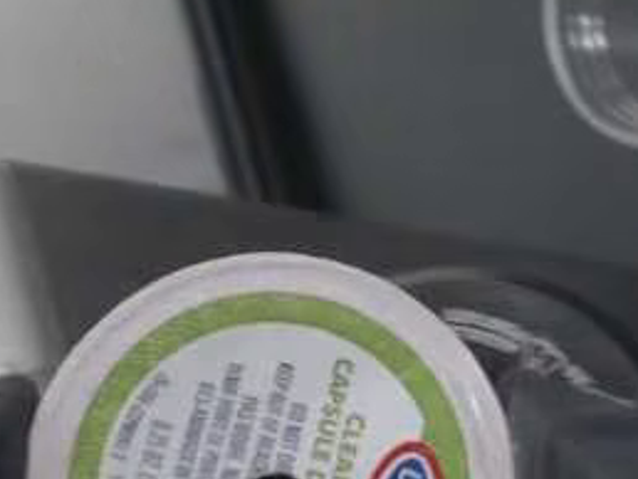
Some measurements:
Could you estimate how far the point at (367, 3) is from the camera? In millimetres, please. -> about 636 mm
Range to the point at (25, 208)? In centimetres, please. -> about 31.3 cm
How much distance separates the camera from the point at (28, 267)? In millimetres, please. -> about 302 mm
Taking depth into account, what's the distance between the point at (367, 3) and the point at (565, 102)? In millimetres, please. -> about 115 mm
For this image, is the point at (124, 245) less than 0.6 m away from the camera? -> yes
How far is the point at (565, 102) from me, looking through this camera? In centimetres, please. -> about 55.4 cm
